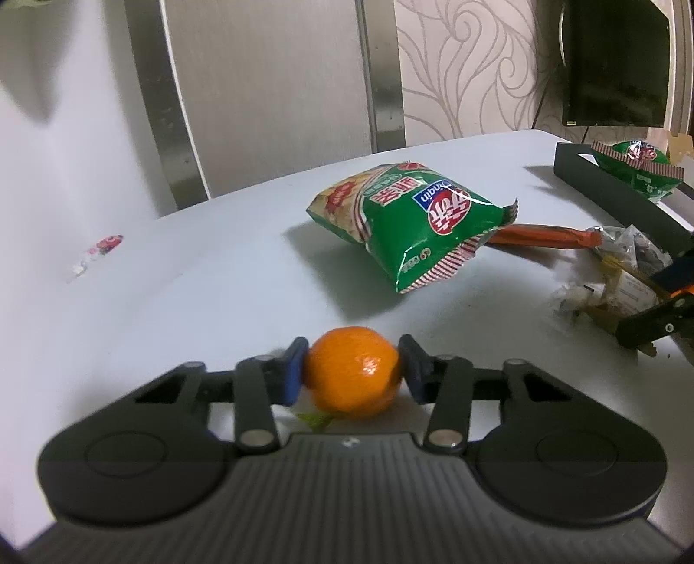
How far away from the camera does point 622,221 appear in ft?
0.771

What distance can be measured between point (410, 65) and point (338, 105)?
6.98 inches

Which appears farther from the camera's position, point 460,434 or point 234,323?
point 234,323

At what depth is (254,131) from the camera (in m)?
0.415

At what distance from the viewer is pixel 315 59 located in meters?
0.384

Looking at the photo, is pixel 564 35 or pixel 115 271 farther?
pixel 564 35

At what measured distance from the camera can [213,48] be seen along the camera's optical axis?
12.84 inches

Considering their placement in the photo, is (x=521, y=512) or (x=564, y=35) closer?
(x=521, y=512)

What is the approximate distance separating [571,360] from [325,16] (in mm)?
484

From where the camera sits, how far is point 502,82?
0.551m

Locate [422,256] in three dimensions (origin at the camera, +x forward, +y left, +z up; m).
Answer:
(0.161, -0.037, 0.007)

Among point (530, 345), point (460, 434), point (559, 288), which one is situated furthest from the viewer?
point (559, 288)

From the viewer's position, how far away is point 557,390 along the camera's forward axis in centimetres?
6.8

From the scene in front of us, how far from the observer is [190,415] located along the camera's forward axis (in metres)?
0.061

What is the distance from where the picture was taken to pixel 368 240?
0.182 metres

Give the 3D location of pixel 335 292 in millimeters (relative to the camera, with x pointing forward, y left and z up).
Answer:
(208, 10, -15)

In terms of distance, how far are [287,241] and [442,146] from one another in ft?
0.954

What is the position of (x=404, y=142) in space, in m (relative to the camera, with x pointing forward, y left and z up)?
(0.495, -0.088, 0.208)

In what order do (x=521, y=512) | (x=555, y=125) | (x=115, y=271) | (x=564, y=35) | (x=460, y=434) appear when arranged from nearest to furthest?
1. (x=521, y=512)
2. (x=460, y=434)
3. (x=115, y=271)
4. (x=564, y=35)
5. (x=555, y=125)

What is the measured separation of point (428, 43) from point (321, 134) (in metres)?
0.275

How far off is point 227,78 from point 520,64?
608 millimetres

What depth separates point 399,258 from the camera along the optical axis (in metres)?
0.161

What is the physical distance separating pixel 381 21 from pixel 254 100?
0.223 metres
